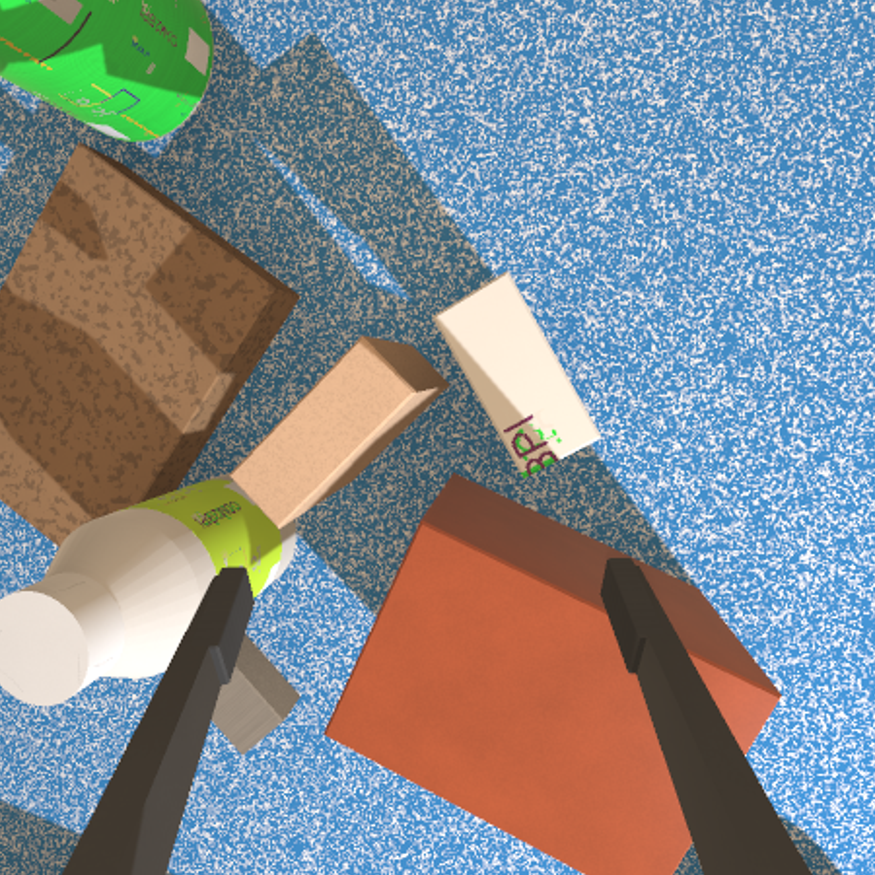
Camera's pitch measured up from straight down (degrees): 11 degrees
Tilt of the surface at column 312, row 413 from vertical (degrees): 90 degrees
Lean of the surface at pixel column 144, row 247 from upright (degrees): 90 degrees
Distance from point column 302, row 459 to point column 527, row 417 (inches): 2.5 in
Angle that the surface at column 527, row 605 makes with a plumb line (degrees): 90 degrees
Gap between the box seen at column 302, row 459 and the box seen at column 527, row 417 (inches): 0.5 in
